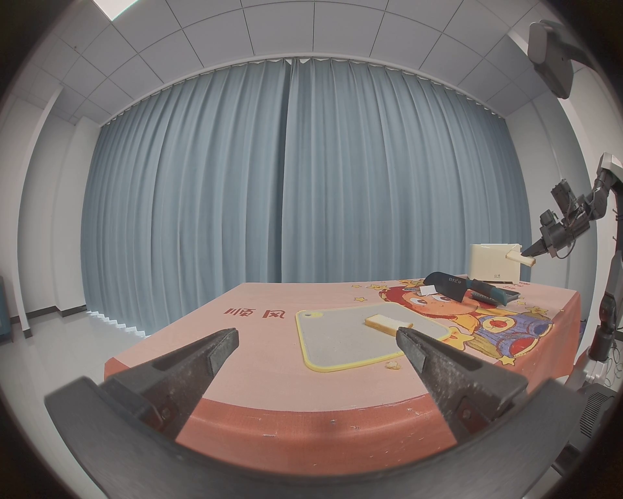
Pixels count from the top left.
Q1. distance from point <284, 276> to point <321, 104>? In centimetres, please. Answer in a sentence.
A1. As the crow flies, point <284, 276> to point <321, 104> is 147.0 cm.

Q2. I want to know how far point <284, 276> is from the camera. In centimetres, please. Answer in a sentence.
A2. Along the camera's viewing axis, point <284, 276> is 114.5 cm out.

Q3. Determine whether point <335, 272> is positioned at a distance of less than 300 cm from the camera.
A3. yep

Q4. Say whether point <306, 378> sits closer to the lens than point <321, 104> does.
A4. yep

